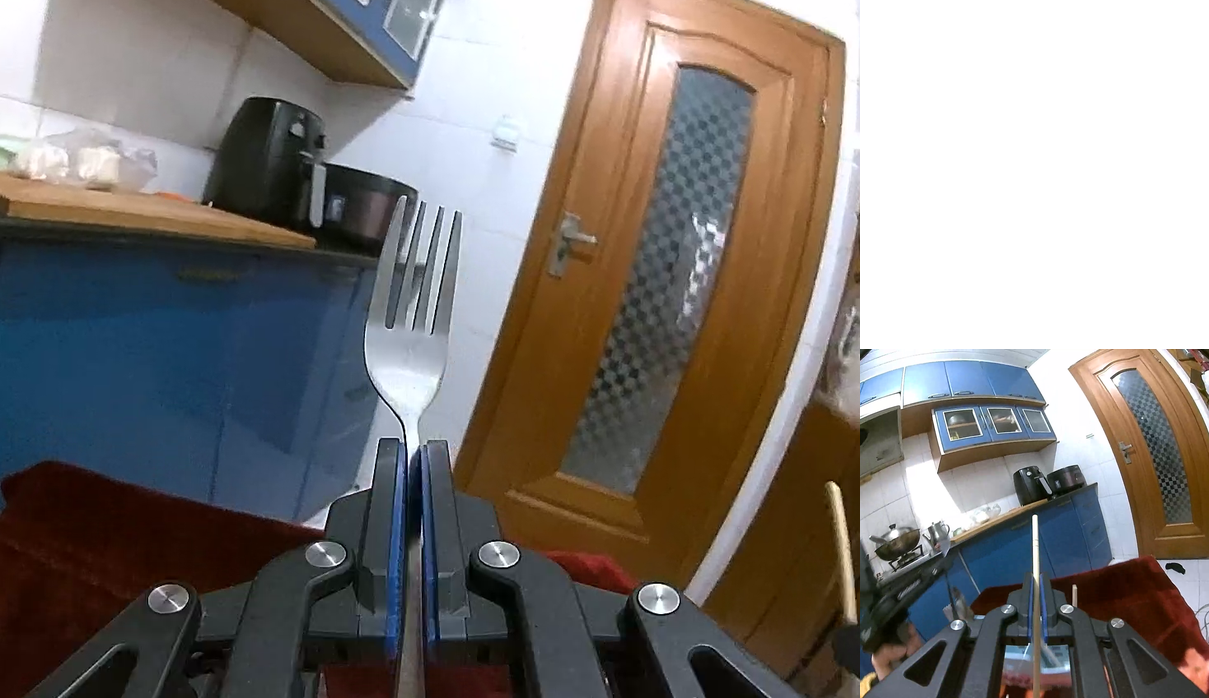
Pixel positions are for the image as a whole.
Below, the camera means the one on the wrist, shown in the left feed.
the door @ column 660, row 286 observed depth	1.32 m
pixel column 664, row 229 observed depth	1.29 m
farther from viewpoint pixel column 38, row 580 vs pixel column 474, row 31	Pixel column 474, row 31
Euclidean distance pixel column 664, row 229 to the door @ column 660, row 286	0.16 m
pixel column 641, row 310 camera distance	1.34 m
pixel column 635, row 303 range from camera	1.34 m
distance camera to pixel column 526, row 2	1.32 m
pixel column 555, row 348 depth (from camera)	1.42 m
